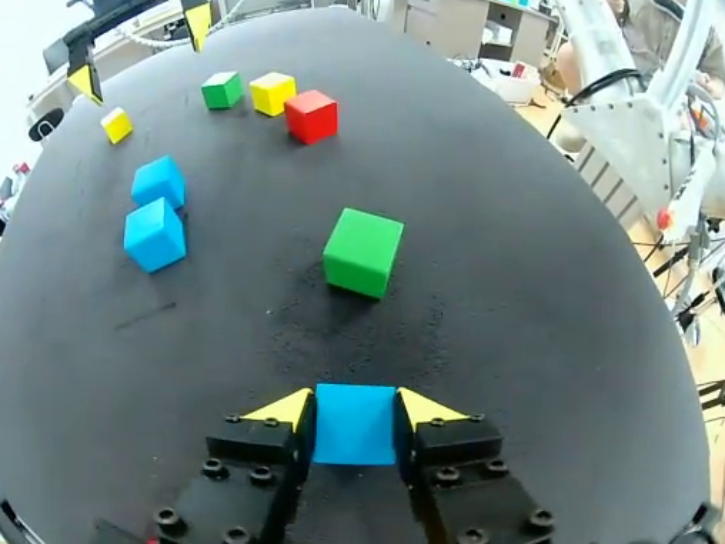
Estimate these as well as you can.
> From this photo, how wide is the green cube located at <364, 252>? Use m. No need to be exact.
Best guess: 0.03 m.
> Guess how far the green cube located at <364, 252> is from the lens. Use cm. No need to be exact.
I'd say 14 cm.
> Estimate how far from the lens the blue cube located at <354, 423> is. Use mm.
Close to 101 mm.
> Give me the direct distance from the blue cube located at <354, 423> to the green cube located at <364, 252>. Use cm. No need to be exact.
Close to 7 cm.
